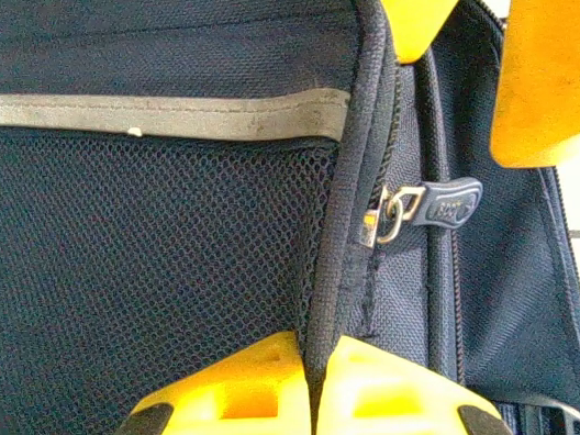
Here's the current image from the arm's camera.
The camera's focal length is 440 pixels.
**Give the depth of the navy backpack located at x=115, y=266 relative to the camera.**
11.1 centimetres

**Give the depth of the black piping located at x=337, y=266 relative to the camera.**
7.8 centimetres

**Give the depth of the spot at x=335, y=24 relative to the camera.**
8.6 centimetres

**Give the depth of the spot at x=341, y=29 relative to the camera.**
8.5 centimetres

